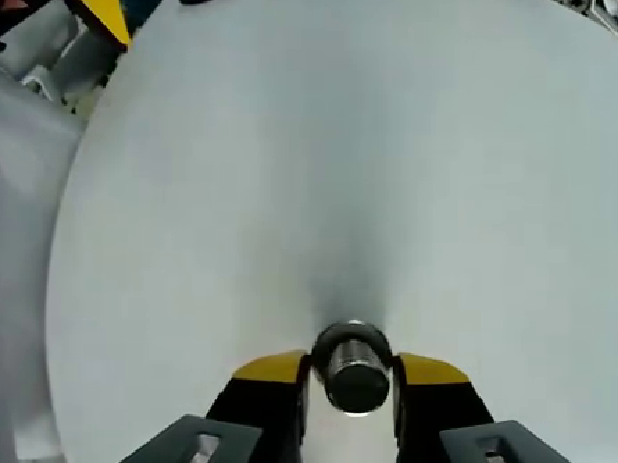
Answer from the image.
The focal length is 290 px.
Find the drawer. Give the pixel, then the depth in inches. I don't see any drawer in this image.
Tell me how far into the scene the large bolt at (354, 367) sits, measured from the camera. [inches] Roughly is fine. The large bolt at (354, 367) is at a depth of 3 inches.
